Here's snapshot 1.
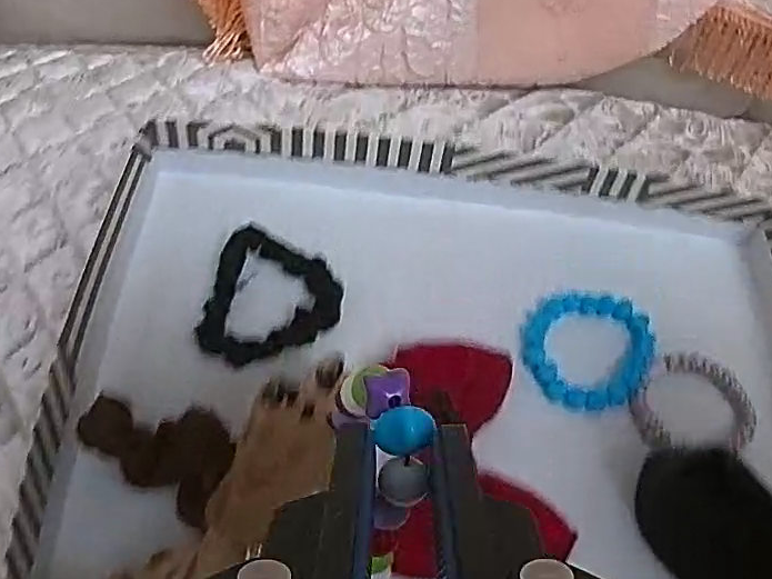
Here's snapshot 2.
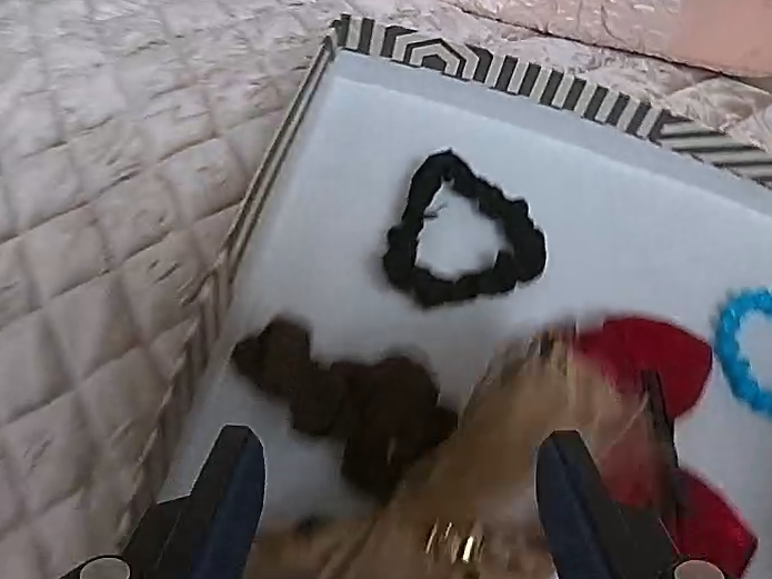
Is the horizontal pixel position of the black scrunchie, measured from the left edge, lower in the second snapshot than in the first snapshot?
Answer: no
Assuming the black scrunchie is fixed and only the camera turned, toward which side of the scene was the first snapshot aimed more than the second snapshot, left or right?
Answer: right
